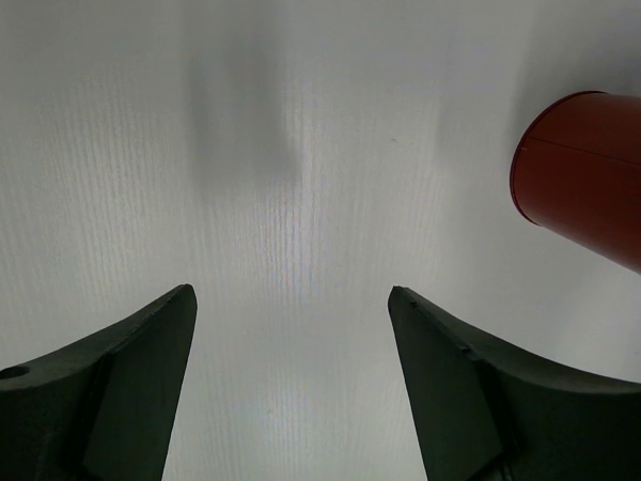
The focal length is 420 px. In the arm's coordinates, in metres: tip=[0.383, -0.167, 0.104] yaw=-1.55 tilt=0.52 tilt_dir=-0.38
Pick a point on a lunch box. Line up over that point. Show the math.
Lunch box: pixel (582, 169)
Where the gripper would land: (260, 216)
Error right in the image ≈ 0.157 m
Error up in the image ≈ 0.032 m
Image right, in the arm's axes = (cos(yaw), sin(yaw)) = (cos(-1.55), sin(-1.55)) = (0.021, -1.000)
Image up, in the arm's axes = (-sin(yaw), cos(yaw)) = (1.000, 0.021)
Move = error right × image right + error up × image up = 0.157 × (0.021, -1.000) + 0.032 × (1.000, 0.021) = (0.035, -0.156) m
Goal = tip + move = (0.383, -0.167) + (0.035, -0.156) = (0.418, -0.323) m
Length of the move = √(0.035² + (-0.156)²) = 0.160 m
Lined up before moving (within 0.02 m)? 0.160 ≥ 0.02, so no
